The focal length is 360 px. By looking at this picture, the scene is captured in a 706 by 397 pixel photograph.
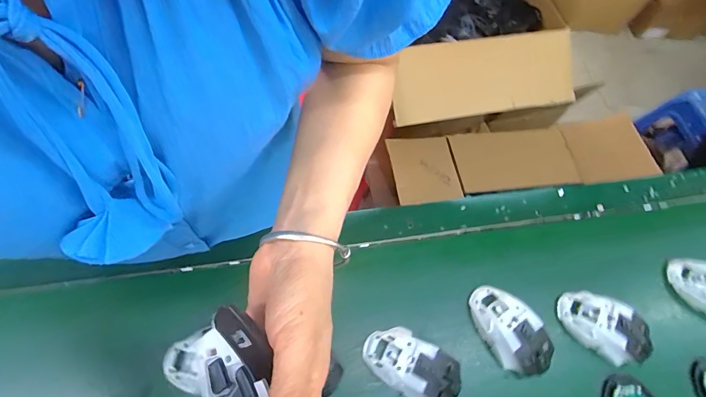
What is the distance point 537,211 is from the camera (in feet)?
1.767

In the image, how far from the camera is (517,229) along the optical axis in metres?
0.547

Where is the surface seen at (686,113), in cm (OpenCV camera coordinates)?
(96.9, -24.7, 105.7)

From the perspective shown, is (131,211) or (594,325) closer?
(131,211)

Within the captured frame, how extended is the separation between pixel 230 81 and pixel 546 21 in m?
1.022

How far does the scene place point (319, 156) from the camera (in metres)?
0.272

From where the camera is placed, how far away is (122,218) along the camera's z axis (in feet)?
0.677

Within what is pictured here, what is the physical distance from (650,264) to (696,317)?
8.3 centimetres

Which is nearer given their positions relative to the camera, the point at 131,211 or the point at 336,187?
the point at 131,211

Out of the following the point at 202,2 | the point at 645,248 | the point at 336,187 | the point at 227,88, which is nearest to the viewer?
the point at 202,2

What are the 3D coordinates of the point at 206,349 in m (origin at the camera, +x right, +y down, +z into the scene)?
(-0.078, 0.081, 0.195)

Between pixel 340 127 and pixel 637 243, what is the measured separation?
0.514 metres

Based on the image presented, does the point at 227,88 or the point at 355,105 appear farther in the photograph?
the point at 355,105

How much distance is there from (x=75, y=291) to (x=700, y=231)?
919 millimetres

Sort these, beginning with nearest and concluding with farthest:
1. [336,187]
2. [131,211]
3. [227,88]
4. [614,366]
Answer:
[227,88], [131,211], [336,187], [614,366]

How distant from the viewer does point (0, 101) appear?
144 mm

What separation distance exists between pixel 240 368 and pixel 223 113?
5.31 inches

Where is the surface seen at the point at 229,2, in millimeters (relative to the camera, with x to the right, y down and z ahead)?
(-53, -84, 156)

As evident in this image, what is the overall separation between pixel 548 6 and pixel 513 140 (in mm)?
350

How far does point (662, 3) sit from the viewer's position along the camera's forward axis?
1.541 metres

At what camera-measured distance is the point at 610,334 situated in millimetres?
446

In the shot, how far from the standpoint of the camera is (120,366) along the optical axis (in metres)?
0.464

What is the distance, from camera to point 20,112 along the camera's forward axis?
150 millimetres
